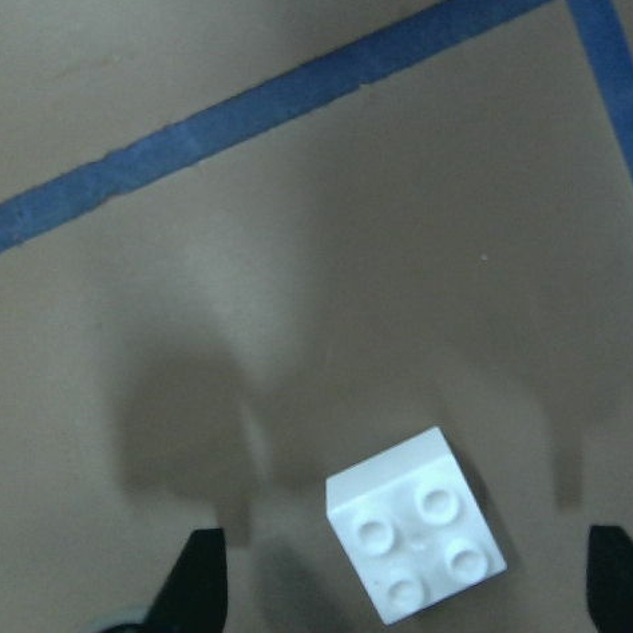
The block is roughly 32 millimetres across.
